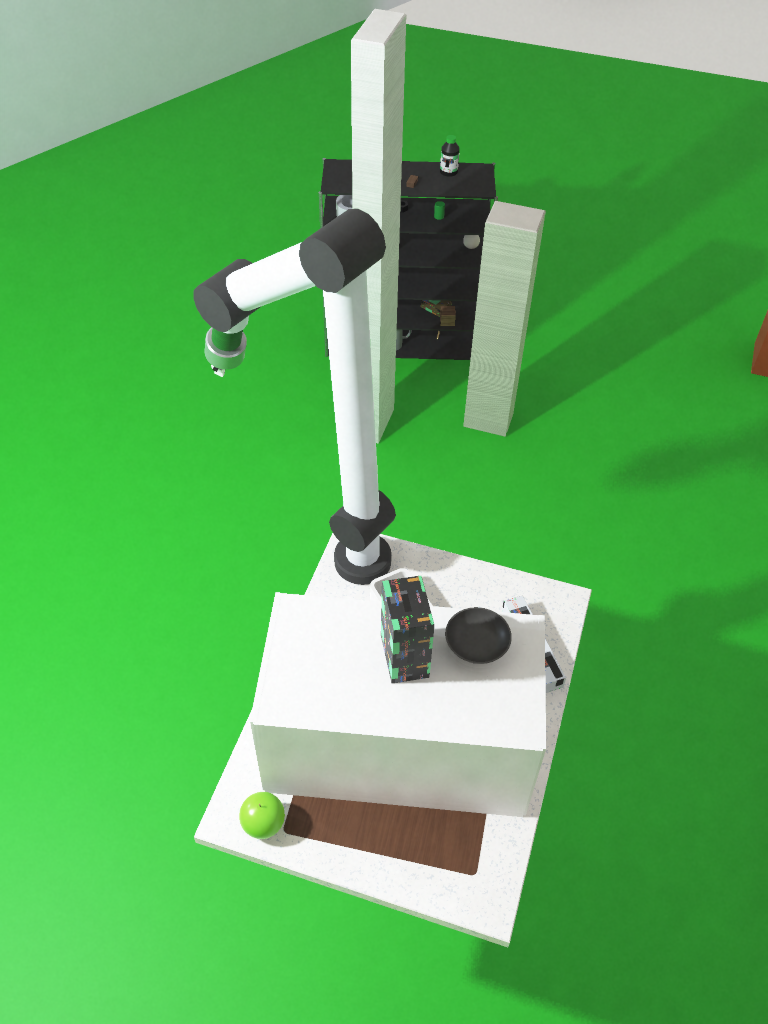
Q: How far does pixel (94, 977) lie from the point of view of this shot (feet)?
A: around 8 feet
Q: Depth reading at the bowl at (478, 635) (feet)?
A: around 6 feet
Q: Please tell me the depth of the box at (406, 629) as seen from the camera. Answer in feet.
A: around 5 feet
Q: Who's closer to the camera, pixel (314, 263) or pixel (195, 1007)?
A: pixel (314, 263)
Q: Give the 3D distance separating pixel (314, 263) and the box at (406, 629). Answer in feet.
A: around 2 feet
Q: Please report the distance between the lens and pixel (356, 797). Answer in feet.
A: around 6 feet
Q: Is pixel (489, 639) more in the foreground than pixel (482, 137)?
A: yes
Q: Distance between the bowl at (478, 635) and pixel (94, 977) please
Answer in feet.
A: around 4 feet
